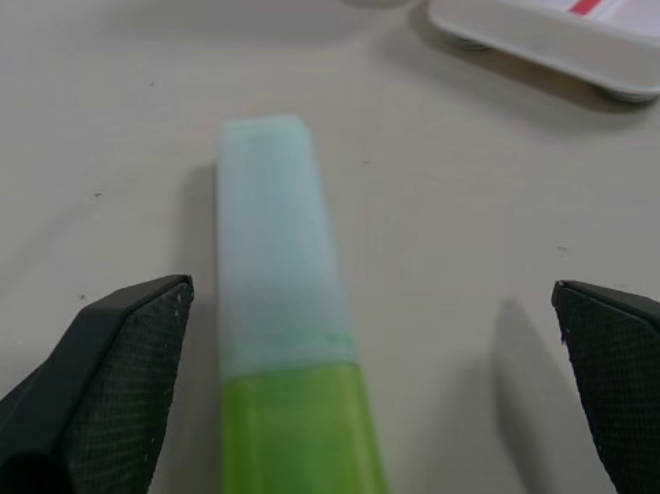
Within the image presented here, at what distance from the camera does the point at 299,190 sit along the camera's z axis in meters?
0.115

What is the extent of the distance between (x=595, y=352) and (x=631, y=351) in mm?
10

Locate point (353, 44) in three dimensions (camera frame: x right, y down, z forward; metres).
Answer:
(0.008, -0.071, 0.190)

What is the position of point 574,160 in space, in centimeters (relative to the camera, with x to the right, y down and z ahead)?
(6.7, -2.4, 14.6)

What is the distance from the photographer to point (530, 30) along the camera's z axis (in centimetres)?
15.7

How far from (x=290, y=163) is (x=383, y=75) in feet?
0.240

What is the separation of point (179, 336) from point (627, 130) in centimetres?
13.5

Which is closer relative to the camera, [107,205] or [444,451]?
[444,451]

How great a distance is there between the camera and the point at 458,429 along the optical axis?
0.098 meters

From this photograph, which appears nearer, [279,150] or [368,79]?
[279,150]

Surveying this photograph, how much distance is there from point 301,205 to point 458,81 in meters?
0.089

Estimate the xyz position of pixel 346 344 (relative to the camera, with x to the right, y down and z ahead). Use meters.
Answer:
(0.003, 0.016, 0.090)

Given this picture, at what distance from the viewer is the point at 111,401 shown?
6.6 cm

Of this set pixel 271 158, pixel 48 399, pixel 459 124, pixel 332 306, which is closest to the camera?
pixel 48 399

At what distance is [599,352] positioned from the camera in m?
0.085

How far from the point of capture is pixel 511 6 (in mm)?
157

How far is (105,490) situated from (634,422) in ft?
0.232

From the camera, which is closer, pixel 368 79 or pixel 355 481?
pixel 355 481

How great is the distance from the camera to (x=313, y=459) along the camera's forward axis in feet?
0.250

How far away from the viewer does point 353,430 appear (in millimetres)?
79

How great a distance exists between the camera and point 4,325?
0.118 m

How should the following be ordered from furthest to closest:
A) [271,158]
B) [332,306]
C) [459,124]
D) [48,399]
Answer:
[459,124], [271,158], [332,306], [48,399]
